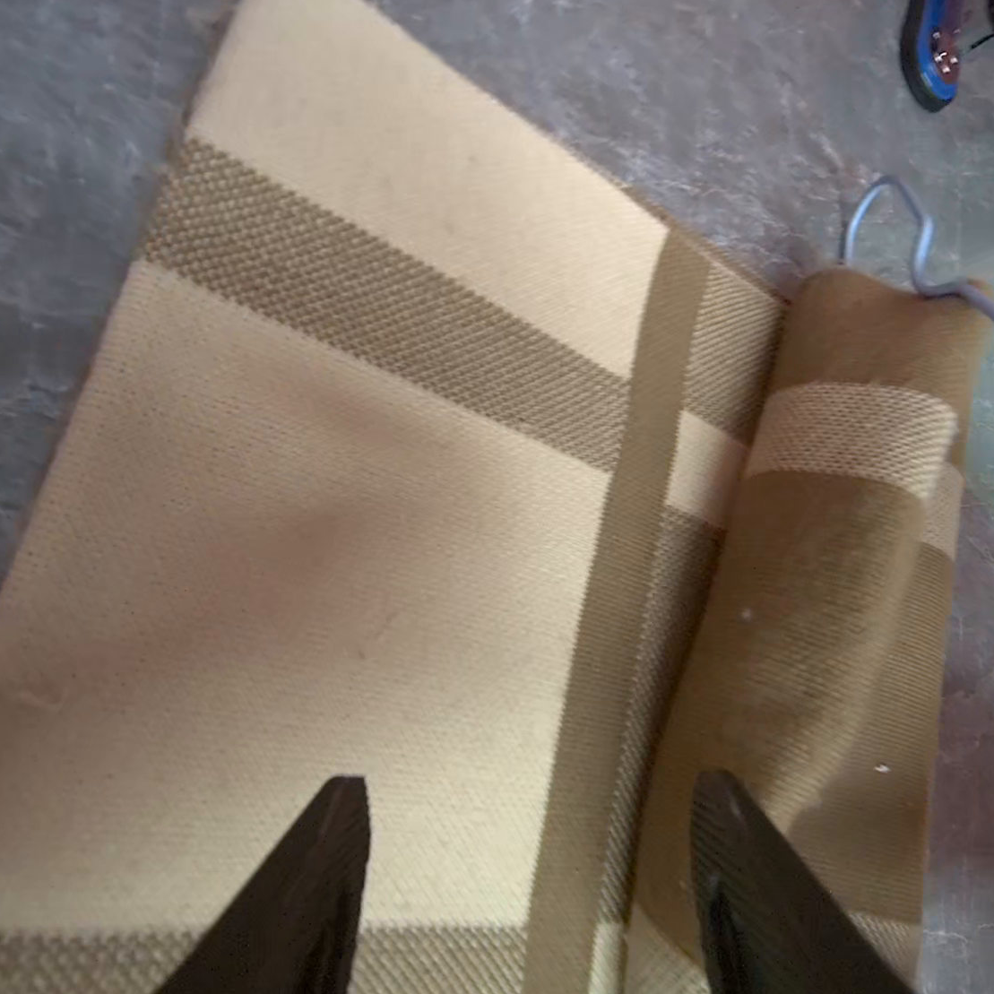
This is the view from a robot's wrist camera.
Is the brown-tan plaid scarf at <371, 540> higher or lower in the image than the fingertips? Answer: The brown-tan plaid scarf at <371, 540> is higher in the image.
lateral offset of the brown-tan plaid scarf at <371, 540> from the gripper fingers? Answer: Roughly 3.9 centimetres to the left.
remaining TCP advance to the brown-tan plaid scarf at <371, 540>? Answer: It's 6.1 centimetres.
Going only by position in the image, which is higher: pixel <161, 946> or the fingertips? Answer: The fingertips are higher in the image.
